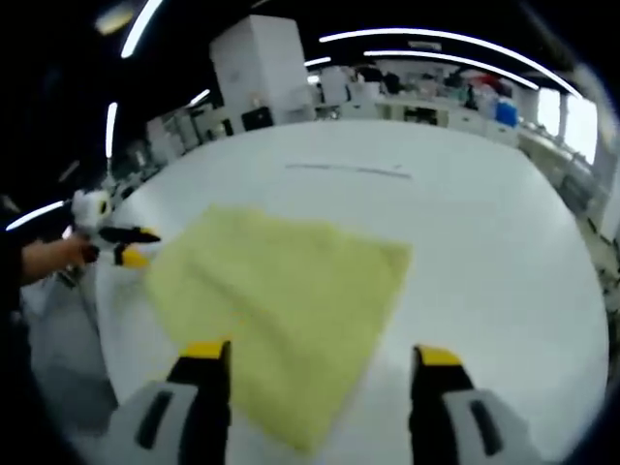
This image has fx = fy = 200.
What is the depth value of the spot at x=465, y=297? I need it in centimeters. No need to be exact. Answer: 15 centimeters
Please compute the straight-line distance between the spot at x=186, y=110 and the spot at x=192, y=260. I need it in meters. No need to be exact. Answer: 6.52 meters
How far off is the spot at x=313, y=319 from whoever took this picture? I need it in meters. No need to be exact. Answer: 0.17 meters
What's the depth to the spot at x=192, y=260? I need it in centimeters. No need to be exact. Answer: 26 centimeters
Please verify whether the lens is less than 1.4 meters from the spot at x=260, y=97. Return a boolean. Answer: false
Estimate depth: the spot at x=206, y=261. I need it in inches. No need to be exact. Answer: 10 inches
